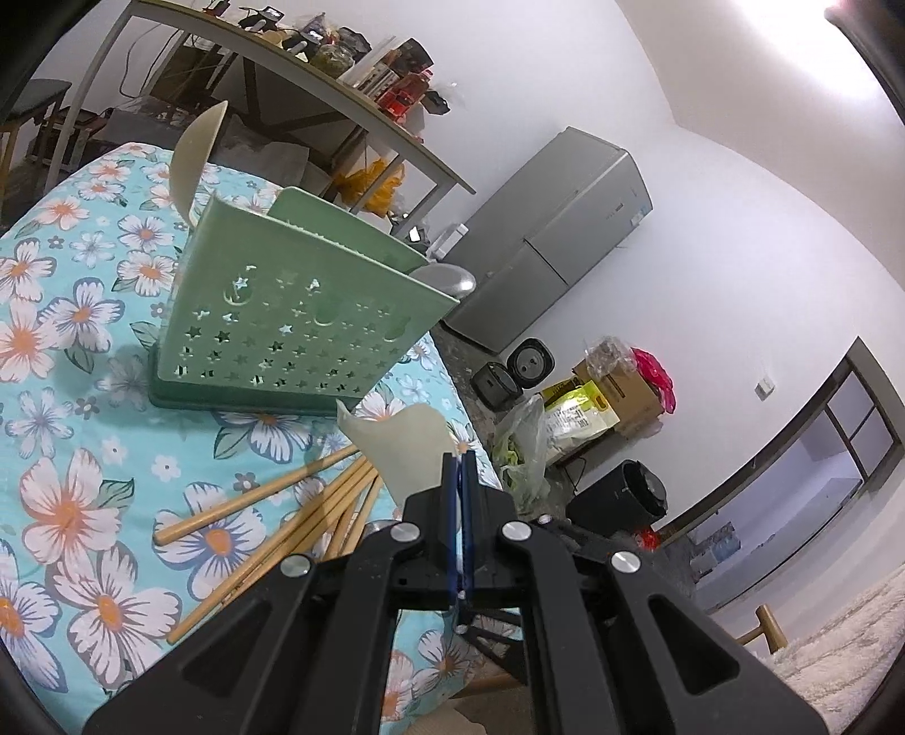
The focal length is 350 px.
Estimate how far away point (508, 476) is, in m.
1.320
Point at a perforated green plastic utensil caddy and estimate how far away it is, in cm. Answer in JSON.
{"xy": [294, 323], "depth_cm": 18.6}
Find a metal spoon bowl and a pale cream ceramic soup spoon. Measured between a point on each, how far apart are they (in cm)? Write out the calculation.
Metal spoon bowl: pixel (447, 280), depth ≈ 25.8 cm
Pale cream ceramic soup spoon: pixel (405, 447), depth ≈ 16.5 cm
Gap across the image ≈ 11.0 cm
Depth gap = 25.8 - 16.5 = 9.3 cm
Total distance = sqrt(gap across the image^2 + depth gap^2) = sqrt(11.0^2 + 9.3^2) = 14.4 cm
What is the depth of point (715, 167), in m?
1.711
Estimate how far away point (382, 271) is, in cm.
19.0
